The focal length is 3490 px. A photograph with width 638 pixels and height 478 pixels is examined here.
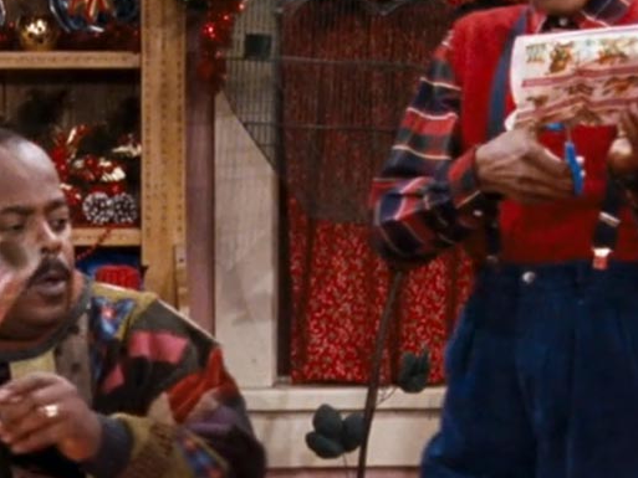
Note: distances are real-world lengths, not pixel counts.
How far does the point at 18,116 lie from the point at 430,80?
8.96ft

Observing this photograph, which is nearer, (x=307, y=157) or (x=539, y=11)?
(x=539, y=11)

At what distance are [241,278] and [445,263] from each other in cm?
42

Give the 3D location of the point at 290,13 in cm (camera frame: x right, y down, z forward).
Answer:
(-5, -42, 651)

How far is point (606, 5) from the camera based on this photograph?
404 centimetres

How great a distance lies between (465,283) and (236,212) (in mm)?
493

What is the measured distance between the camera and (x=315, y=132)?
638 centimetres

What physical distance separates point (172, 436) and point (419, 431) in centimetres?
343

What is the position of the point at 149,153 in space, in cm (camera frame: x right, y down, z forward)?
(-32, -16, 657)

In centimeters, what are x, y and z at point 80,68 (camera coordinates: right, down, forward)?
(-46, -33, 665)

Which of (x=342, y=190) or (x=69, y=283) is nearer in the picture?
(x=69, y=283)

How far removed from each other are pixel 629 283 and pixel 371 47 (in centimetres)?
265

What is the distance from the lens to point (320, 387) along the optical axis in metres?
7.20

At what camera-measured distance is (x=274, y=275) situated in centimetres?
712

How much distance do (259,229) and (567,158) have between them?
326 cm

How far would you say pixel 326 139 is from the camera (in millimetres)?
6385

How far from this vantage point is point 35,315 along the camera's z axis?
12.9ft

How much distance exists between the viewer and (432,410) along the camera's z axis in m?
7.23

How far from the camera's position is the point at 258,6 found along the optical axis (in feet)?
21.5

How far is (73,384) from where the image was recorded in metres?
4.04

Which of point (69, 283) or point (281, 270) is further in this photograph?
point (281, 270)
